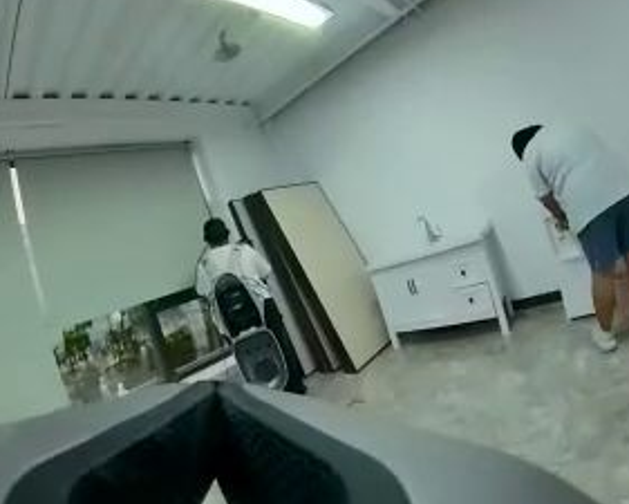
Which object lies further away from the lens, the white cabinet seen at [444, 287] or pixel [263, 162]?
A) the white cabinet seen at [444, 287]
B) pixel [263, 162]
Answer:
B
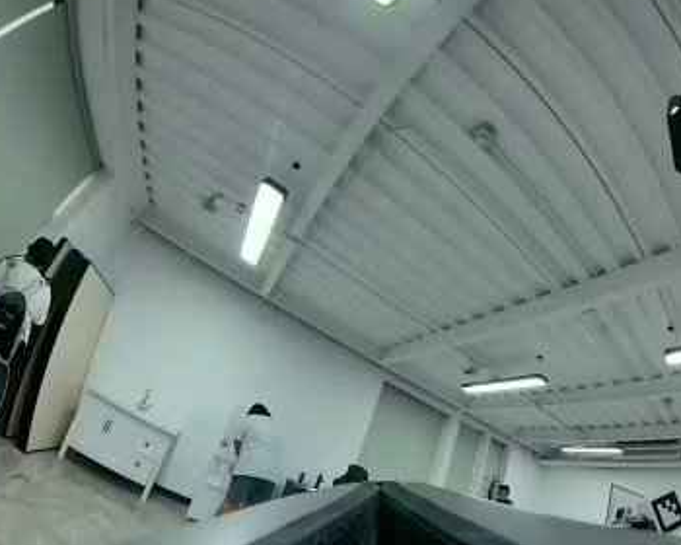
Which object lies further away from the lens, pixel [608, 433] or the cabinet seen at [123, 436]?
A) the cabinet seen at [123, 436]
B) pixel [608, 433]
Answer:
B
